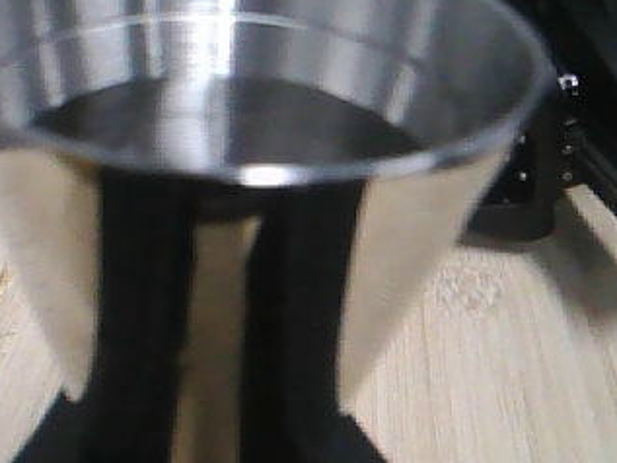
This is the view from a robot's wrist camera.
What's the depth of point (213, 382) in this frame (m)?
0.07
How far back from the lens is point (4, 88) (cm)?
8
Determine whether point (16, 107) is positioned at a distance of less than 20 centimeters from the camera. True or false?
True
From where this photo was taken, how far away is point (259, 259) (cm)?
6
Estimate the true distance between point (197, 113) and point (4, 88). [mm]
20
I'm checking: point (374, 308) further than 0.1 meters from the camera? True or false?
False
